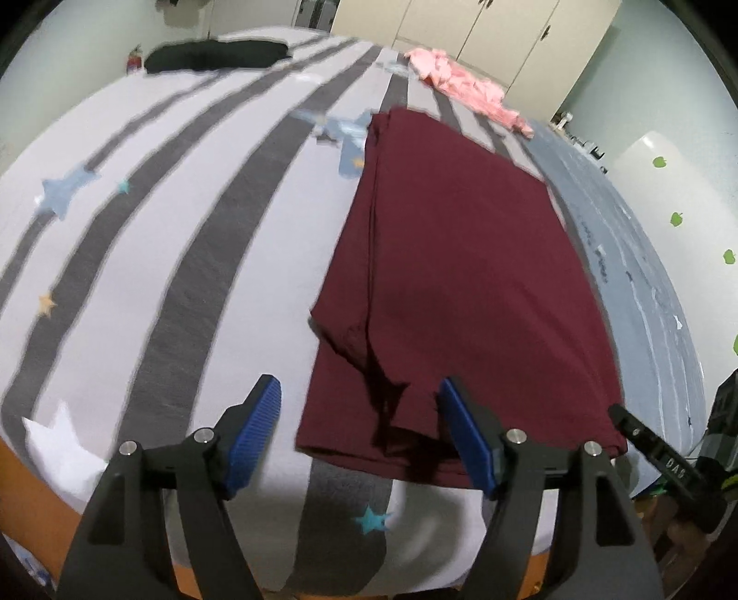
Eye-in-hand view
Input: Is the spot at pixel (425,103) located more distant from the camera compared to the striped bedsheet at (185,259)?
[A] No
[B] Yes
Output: B
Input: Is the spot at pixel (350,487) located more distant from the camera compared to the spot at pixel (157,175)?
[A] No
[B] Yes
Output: A
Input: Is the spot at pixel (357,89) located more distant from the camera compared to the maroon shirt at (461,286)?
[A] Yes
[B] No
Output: A
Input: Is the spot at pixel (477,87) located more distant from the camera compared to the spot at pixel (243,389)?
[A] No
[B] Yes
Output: B
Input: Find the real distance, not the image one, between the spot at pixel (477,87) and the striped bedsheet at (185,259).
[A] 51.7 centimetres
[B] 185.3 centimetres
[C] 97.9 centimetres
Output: C
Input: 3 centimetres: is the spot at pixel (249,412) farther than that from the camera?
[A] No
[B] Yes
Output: B
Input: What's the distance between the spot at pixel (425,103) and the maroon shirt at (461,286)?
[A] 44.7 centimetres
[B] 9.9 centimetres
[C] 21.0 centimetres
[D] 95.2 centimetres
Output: A
